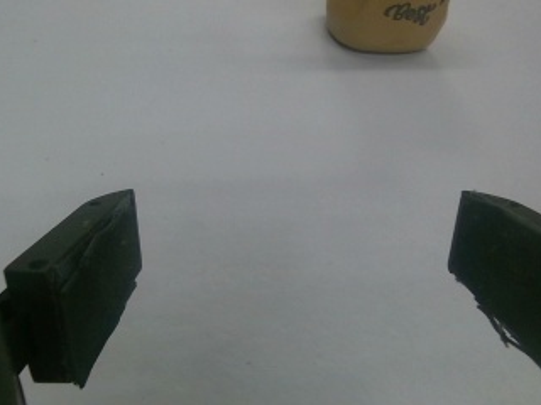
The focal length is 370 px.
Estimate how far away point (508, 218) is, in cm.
7.9
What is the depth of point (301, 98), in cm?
22.5
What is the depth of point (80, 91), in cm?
21.1
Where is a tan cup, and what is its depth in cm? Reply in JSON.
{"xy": [374, 26], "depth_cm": 24.1}
